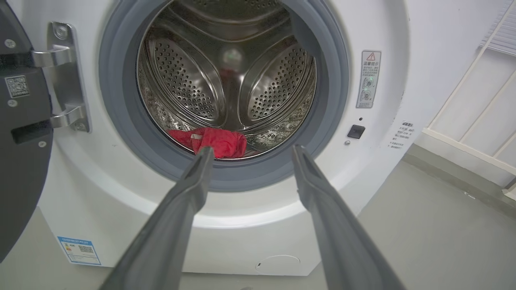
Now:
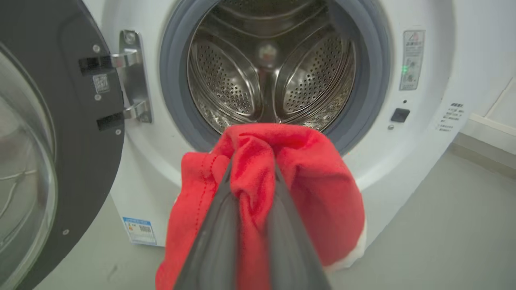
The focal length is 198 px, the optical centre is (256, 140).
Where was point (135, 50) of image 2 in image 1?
[67, 47]
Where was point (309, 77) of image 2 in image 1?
[274, 85]
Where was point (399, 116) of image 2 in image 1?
[355, 132]
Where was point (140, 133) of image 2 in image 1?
[75, 142]
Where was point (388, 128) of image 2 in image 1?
[345, 143]
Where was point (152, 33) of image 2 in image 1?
[90, 28]
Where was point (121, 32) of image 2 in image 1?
[50, 24]
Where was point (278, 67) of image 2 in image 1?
[243, 73]
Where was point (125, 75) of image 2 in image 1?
[55, 75]
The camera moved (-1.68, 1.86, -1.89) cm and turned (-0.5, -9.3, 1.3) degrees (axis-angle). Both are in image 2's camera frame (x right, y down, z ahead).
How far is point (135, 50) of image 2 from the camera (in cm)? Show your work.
In image 1: (67, 47)
Lens distortion: too large to triangulate
Depth ≈ 27.1 cm
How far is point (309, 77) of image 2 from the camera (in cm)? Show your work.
In image 1: (274, 85)
Lens distortion: small
Without the rotation = (274, 85) rotated by (0.5, 9.3, -1.3) degrees = (306, 81)
Parallax in y = 81 - 77 = 4 px, too small to triangulate
Depth ≈ 66.8 cm
